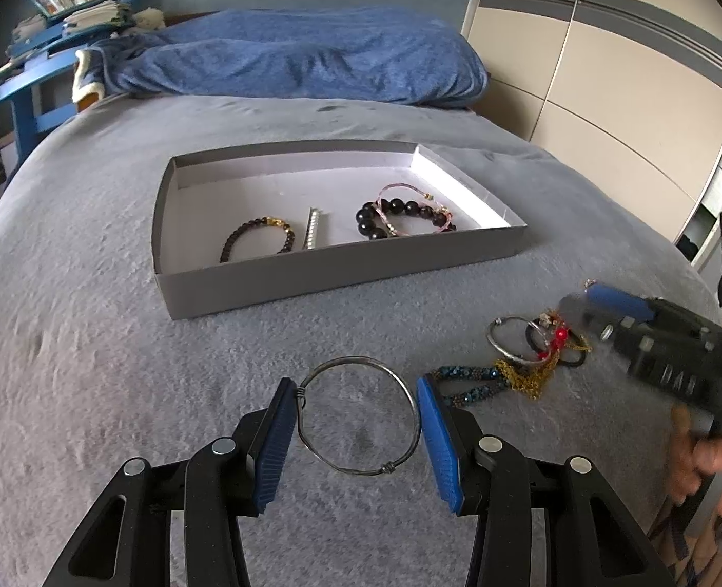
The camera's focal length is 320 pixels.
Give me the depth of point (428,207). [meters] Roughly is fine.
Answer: 0.29m
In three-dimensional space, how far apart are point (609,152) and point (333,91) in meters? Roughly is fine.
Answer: 1.15m
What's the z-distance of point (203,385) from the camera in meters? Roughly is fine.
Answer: 0.14m
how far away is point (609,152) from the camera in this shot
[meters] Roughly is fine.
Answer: 0.94m
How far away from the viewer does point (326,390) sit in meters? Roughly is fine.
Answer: 0.15m
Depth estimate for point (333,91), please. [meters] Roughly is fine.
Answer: 0.83m
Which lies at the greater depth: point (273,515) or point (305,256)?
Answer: point (305,256)
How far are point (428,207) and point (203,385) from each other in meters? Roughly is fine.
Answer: 0.24m
